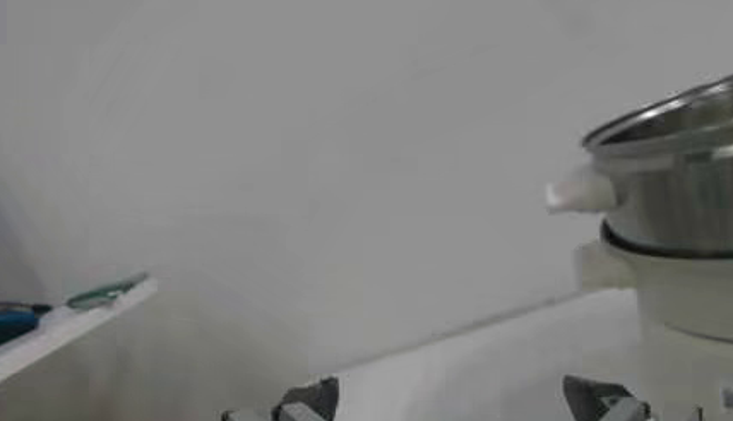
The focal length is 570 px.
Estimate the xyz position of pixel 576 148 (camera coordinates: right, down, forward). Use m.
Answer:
(0.258, -0.076, 0.680)

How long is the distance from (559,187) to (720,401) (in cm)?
17.2

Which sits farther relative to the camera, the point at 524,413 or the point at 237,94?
the point at 237,94

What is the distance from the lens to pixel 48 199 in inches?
32.55

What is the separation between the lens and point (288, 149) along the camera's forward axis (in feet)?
2.461

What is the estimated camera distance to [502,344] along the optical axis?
0.648m

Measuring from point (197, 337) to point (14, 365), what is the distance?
13.50 inches

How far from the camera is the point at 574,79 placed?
26.28 inches

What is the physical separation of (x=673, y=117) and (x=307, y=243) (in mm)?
468

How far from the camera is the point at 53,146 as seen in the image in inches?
31.99

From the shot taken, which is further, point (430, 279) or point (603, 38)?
point (430, 279)

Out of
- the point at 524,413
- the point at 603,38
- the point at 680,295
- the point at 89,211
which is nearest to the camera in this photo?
the point at 680,295

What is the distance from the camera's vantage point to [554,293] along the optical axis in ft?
2.333

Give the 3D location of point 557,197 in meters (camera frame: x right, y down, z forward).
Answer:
(0.133, -0.009, 0.384)

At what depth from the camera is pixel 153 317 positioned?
0.827 m

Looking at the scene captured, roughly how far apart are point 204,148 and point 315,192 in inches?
6.22

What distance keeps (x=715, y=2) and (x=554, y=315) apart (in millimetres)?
403

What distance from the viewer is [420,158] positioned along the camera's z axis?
0.719 meters

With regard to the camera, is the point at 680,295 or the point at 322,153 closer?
the point at 680,295

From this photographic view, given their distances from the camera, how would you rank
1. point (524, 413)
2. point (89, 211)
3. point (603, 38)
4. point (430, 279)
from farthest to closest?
point (89, 211) > point (430, 279) > point (603, 38) > point (524, 413)

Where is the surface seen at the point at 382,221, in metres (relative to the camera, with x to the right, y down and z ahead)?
(0.023, 0.016, 0.741)

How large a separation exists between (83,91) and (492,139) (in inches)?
21.22

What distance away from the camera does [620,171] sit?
0.344 meters
